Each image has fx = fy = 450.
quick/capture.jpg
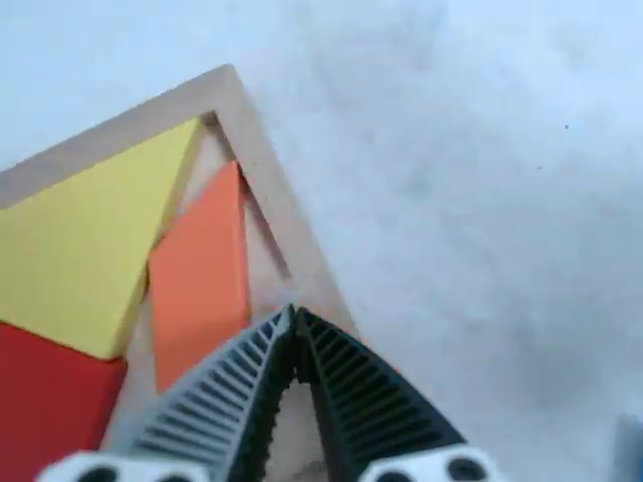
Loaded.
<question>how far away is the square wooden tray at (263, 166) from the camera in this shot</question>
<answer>12.7 centimetres</answer>
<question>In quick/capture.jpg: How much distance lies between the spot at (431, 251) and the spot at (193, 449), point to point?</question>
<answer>7.8 centimetres</answer>
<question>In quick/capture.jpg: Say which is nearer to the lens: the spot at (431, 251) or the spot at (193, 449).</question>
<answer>the spot at (193, 449)</answer>
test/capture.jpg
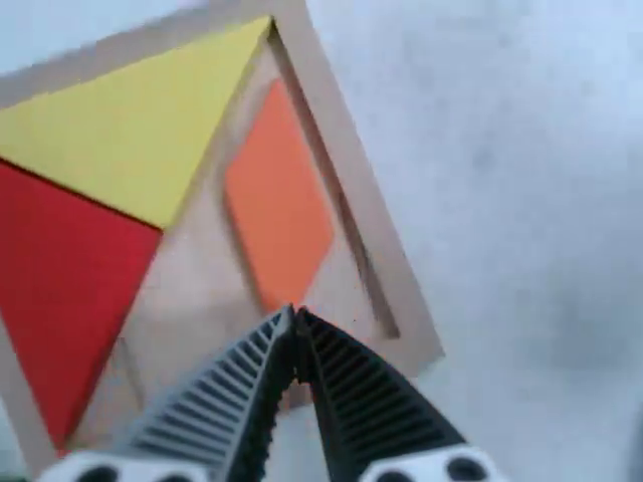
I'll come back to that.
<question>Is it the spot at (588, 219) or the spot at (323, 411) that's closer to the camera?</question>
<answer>the spot at (323, 411)</answer>
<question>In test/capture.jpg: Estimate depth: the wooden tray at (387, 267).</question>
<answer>13.2 centimetres</answer>
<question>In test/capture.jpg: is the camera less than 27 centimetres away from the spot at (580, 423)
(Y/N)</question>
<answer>Y</answer>
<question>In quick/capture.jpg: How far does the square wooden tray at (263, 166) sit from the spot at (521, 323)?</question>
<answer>8.4 centimetres</answer>
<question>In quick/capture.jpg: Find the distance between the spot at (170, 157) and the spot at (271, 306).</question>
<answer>5.0 centimetres</answer>
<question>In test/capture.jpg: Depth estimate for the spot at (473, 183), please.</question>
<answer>13.3 centimetres</answer>
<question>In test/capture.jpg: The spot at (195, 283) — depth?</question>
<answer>13.4 centimetres</answer>
